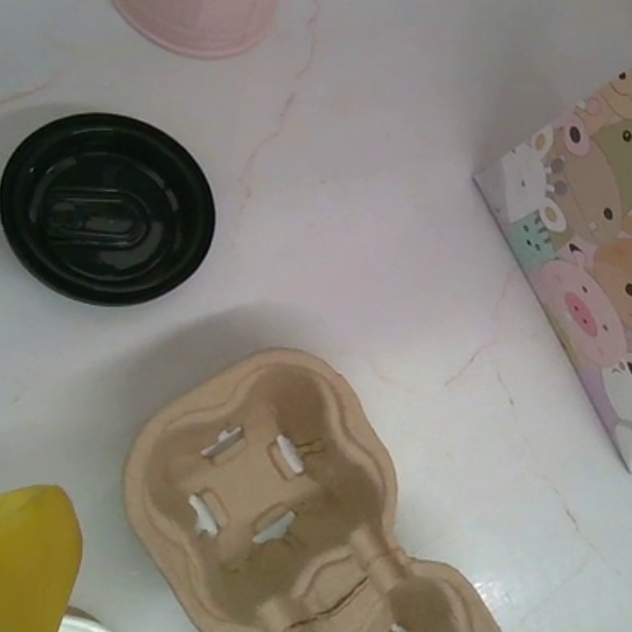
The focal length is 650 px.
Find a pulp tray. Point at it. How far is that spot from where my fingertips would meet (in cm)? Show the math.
Where the fingertips would meet: at (401, 517), depth ≈ 9.4 cm
Pulp tray: at (307, 525), depth ≈ 29.8 cm
Ahead = object depth − fingertip depth = 29.8 − 9.4 = 20.4 cm
Right of the fingertips ≈ -4.0 cm
Down from the fingertips ≈ 8.0 cm
Straight-line distance = √(ahead² + right² + down²) = √(20.4² + (-4.0)² + 8.0²) = 22.3 cm
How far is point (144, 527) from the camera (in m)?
0.24
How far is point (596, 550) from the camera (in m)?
0.38
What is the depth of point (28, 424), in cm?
27.3
